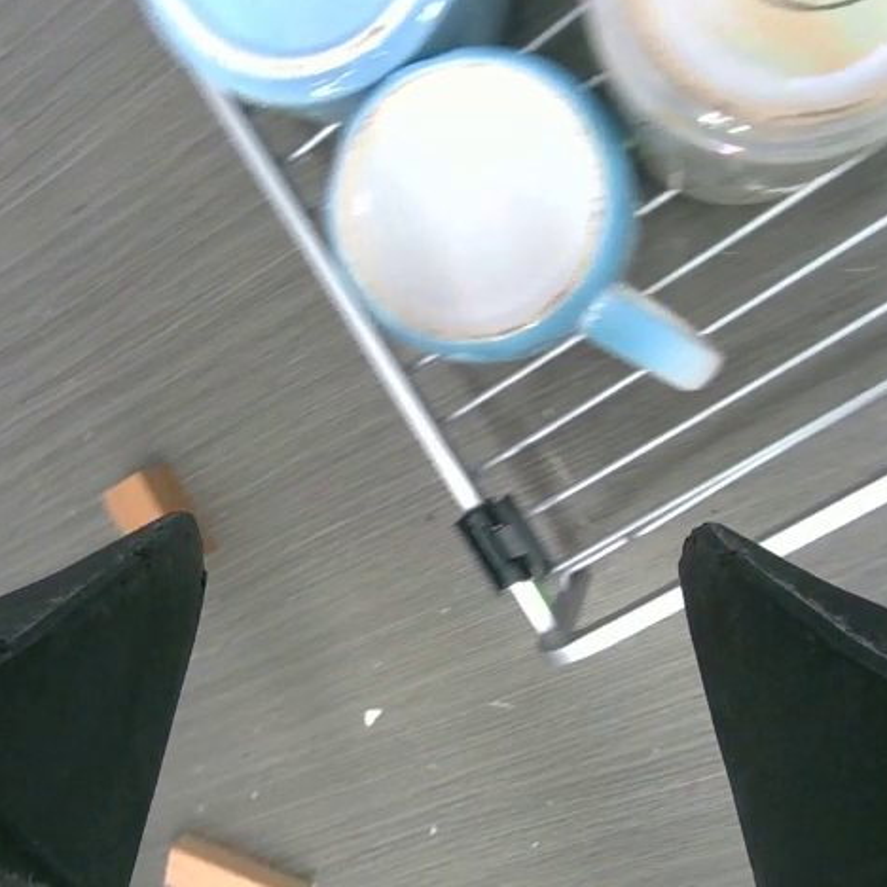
If the image is split into two equal columns numbered 0 and 1 from the right, which holds the mug at (x=776, y=72), column 0 or column 1? -> Column 0.
If some code reports x(the light blue cup at (x=480, y=196)) > x(the mug at (x=776, y=72)) for this photo, which way across the image, right or left, does its x-axis run? -> Left.
